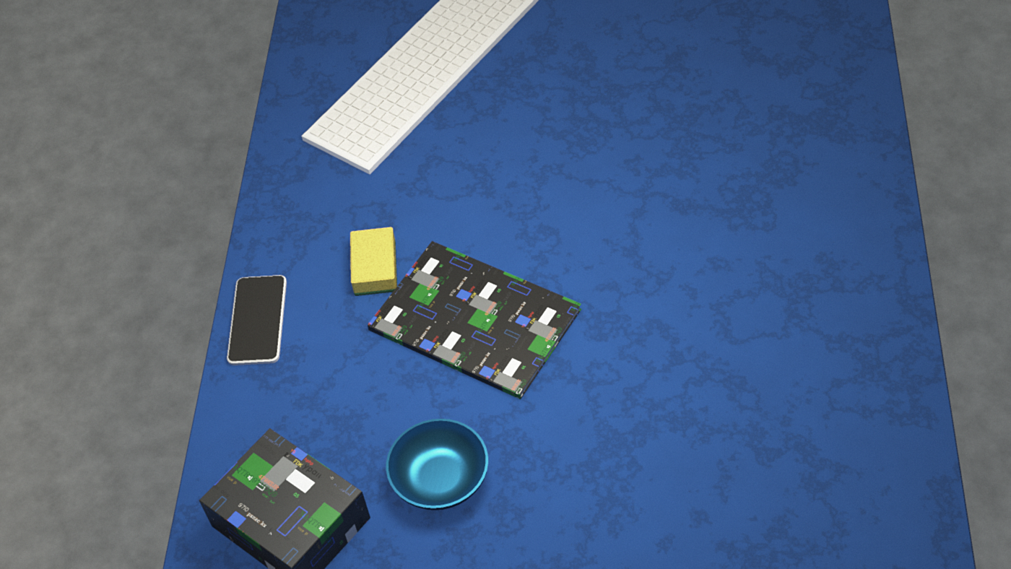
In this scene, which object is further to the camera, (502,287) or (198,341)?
(198,341)

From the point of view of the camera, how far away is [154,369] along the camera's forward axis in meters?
3.163

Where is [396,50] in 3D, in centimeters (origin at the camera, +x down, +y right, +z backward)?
(-36.3, -17.0, -233.7)

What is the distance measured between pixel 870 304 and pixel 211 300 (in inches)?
66.67

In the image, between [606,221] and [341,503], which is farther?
[606,221]

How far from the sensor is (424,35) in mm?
2354

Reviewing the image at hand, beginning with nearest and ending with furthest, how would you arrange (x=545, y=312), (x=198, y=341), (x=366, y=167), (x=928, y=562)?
1. (x=928, y=562)
2. (x=545, y=312)
3. (x=366, y=167)
4. (x=198, y=341)

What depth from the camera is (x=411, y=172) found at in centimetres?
220.4

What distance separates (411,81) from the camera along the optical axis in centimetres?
229.4

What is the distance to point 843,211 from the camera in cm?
209.3

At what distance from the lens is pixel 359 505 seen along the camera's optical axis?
1.819 m

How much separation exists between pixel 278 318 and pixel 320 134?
1.096ft

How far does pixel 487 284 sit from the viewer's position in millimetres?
2051

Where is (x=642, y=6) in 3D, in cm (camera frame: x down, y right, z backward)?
(-43.9, 21.6, -237.7)

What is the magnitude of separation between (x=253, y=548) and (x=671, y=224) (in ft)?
2.403

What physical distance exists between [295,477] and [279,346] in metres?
0.254

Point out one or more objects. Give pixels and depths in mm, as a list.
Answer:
- book [475, 318]: 2018 mm
- phone [257, 320]: 2051 mm

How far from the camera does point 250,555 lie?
1.843m
